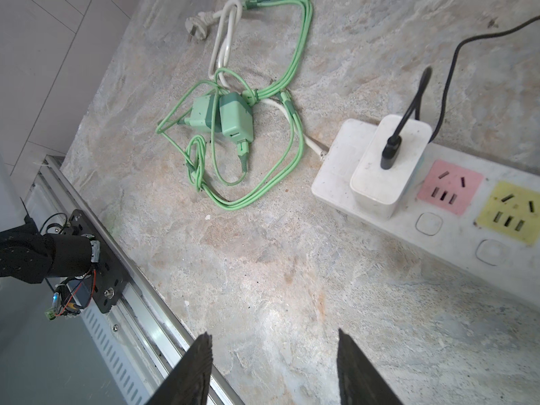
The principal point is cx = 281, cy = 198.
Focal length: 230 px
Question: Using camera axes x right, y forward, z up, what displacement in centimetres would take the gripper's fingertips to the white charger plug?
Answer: [6.9, 5.3, 6.9]

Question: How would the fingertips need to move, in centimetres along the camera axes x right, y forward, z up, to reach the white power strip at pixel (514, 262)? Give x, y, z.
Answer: [17.0, 6.4, 2.2]

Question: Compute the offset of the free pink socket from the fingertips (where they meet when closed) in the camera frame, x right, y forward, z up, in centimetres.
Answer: [14.3, 8.6, 7.6]

